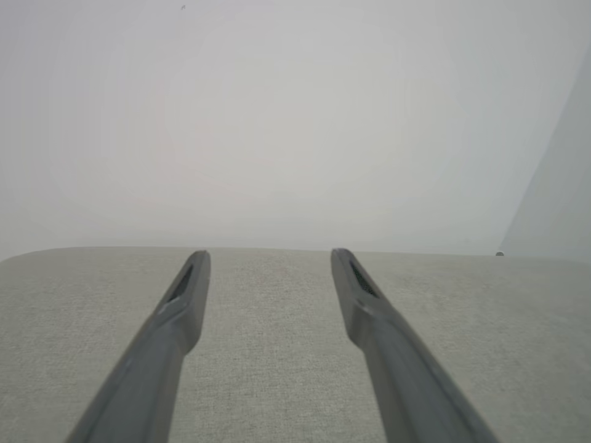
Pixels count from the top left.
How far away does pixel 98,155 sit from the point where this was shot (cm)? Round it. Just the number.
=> 52
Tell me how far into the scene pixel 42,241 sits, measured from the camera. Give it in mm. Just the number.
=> 560
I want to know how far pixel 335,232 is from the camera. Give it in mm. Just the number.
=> 690
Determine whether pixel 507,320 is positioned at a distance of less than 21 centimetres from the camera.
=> no
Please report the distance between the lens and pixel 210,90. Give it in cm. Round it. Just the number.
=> 50
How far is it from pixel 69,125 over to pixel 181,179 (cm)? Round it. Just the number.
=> 21
